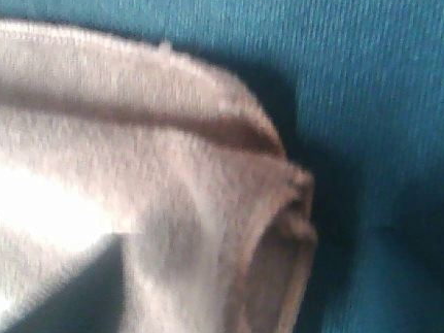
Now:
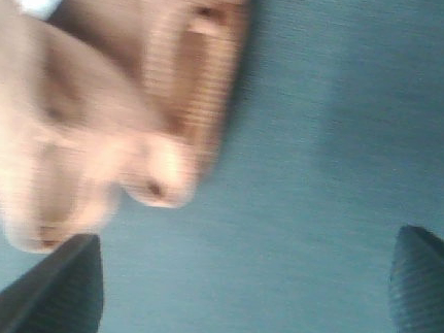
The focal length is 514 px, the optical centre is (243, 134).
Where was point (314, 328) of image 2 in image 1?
out of view
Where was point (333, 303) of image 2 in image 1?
out of view
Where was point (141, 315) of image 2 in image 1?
out of view
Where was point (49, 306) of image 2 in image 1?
on the gripper
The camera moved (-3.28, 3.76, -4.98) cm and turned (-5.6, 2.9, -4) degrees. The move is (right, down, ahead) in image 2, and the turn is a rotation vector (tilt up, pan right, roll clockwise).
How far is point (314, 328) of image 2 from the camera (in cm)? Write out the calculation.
Same point in image 1: out of view, so can't triangulate
Depth by eye ≈ 22.0 cm
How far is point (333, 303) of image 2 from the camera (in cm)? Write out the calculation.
Same point in image 1: out of view, so can't triangulate
Depth by eye ≈ 21.5 cm
